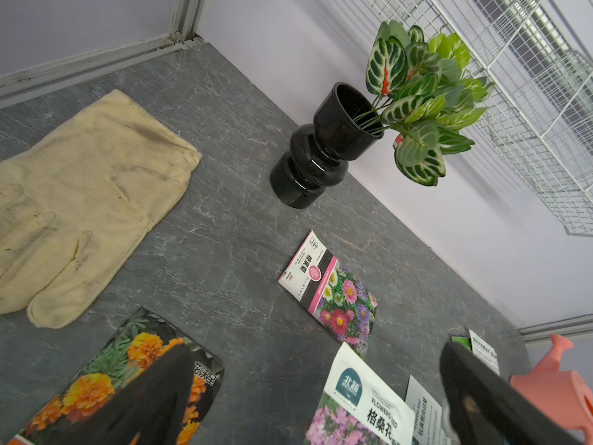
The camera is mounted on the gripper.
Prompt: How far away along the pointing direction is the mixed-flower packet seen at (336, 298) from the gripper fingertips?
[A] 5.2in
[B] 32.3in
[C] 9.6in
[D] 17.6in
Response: C

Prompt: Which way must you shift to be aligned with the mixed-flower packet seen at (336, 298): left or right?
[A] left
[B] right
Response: B

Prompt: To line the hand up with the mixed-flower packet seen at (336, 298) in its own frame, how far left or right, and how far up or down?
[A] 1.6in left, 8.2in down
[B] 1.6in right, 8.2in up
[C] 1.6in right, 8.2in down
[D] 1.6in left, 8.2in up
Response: C

